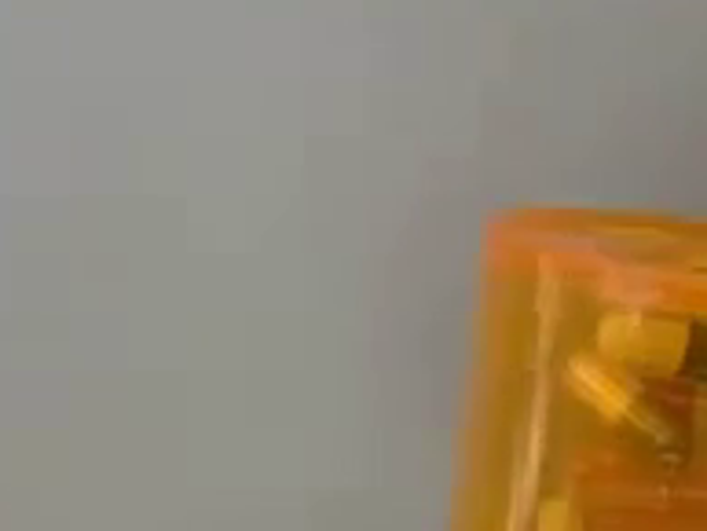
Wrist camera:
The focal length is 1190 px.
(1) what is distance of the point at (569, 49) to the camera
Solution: 133 mm.
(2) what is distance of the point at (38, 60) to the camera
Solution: 157 mm.
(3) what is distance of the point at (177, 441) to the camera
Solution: 156 mm.
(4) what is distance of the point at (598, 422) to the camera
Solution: 87 mm.
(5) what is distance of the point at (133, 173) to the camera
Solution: 154 mm.
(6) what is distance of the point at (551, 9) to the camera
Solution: 133 mm.
